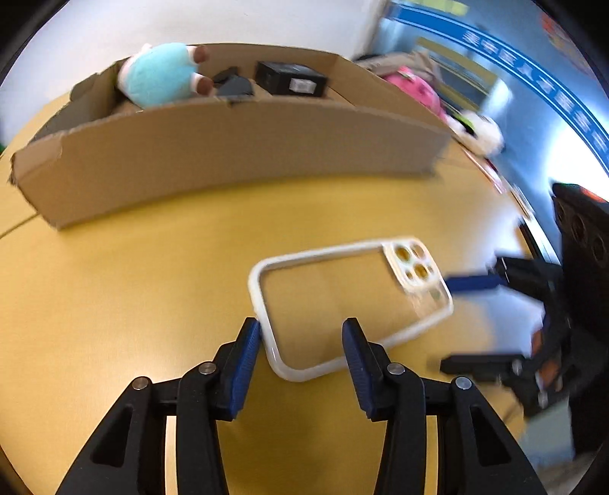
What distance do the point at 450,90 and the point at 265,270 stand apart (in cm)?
94.9

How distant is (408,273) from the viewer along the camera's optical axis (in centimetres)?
16.6

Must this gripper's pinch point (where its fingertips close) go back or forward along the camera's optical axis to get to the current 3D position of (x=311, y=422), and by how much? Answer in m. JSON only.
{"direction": "back", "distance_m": 0.026}

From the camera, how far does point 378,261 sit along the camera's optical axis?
0.172 metres

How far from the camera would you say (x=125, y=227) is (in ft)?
0.453

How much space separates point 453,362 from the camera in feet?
0.330

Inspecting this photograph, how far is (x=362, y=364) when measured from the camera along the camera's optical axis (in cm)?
7.9

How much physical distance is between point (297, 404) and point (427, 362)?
0.312ft

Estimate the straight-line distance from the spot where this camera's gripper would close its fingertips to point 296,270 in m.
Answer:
0.037

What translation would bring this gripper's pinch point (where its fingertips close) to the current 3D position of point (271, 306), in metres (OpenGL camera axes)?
(-0.017, 0.009, -0.005)

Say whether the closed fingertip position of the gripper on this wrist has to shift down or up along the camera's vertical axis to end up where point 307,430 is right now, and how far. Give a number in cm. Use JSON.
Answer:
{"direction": "down", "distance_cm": 5.5}

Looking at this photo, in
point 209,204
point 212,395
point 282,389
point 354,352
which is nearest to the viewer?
point 212,395

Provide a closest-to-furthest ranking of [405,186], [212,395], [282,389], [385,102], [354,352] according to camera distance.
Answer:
[212,395]
[354,352]
[282,389]
[405,186]
[385,102]

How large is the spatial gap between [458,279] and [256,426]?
0.584 feet

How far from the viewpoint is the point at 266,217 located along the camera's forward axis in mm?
169

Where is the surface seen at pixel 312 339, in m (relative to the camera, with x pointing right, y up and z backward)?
(0.007, -0.044, -0.131)

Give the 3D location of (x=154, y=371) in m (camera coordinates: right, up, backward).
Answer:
(-0.080, -0.059, -0.099)

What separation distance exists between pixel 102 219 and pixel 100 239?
0.020 m

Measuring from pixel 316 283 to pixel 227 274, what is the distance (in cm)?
5.7

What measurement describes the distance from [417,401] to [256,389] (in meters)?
0.084

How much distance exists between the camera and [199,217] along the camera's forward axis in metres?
0.157

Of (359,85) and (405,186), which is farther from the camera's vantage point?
(359,85)

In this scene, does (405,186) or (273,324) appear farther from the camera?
(405,186)

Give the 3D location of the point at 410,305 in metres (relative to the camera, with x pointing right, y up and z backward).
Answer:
(0.081, -0.032, -0.157)

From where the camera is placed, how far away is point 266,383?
0.112 meters

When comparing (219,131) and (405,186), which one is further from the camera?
(405,186)

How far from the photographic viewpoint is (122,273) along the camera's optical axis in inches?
4.76
